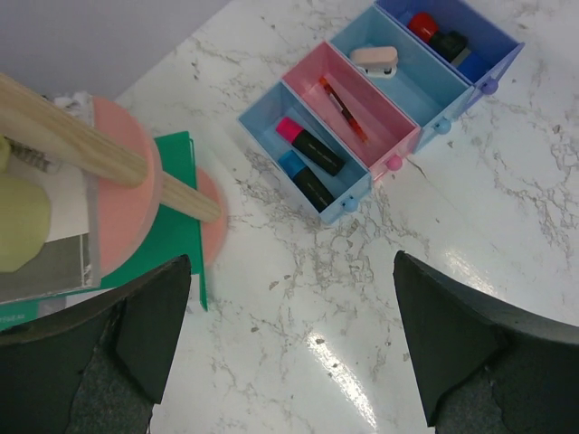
Prompt: How far off is the pale pink eraser at pixel [378, 58] from the hand's fingertips? Tell me briefly.
Response: Looks like 15.5 inches.

